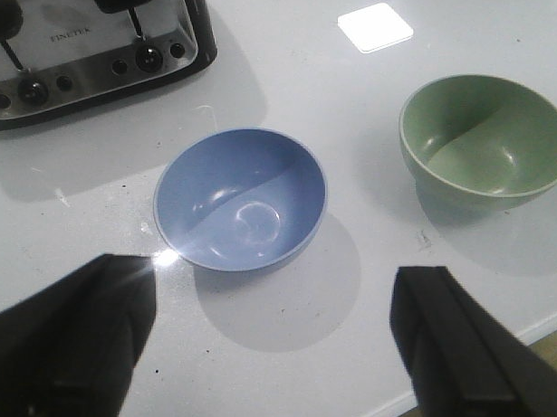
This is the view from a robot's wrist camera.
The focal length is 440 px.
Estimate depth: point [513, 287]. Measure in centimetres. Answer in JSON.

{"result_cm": 34.4}

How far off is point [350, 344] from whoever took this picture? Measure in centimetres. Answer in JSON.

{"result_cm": 33.0}

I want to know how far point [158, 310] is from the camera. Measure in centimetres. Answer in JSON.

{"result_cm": 35.2}

